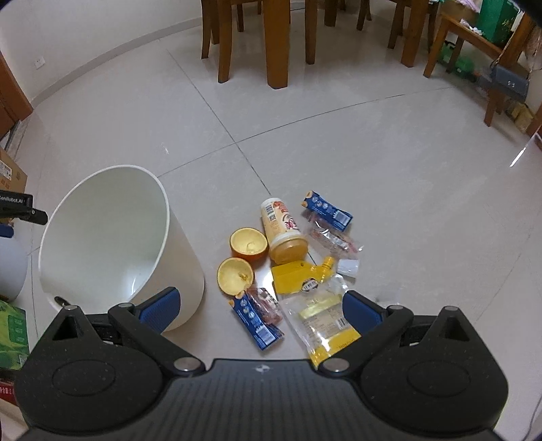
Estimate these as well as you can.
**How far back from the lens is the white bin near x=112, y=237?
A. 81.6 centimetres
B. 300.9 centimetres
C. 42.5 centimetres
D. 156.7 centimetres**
C

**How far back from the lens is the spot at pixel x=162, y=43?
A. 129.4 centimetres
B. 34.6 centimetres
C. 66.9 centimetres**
A

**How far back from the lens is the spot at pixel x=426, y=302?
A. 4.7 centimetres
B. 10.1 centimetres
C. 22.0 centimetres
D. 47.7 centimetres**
D

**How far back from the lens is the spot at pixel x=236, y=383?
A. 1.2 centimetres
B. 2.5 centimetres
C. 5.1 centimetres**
C

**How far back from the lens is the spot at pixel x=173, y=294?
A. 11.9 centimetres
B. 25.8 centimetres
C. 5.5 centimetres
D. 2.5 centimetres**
A

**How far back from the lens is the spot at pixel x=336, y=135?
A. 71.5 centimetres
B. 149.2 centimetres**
A

